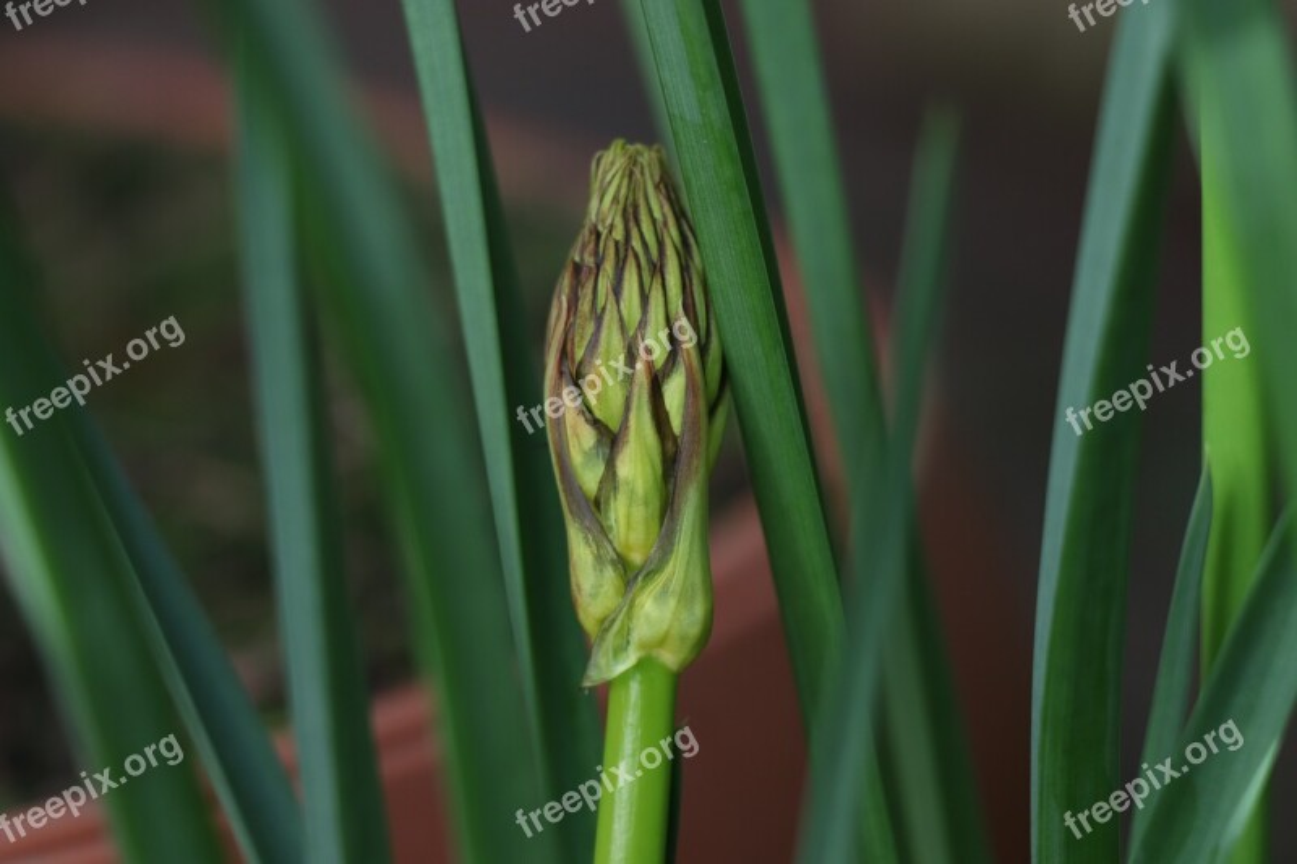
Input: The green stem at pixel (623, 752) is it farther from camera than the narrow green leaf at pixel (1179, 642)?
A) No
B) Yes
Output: A
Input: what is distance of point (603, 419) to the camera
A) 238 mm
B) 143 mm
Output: A
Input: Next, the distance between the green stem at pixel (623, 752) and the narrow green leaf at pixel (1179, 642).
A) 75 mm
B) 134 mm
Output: A
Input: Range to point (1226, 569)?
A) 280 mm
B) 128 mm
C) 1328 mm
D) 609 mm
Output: A
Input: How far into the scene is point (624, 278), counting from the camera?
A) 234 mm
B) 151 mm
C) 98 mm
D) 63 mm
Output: A
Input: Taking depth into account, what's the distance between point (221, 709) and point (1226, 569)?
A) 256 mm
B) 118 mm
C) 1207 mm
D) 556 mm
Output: B
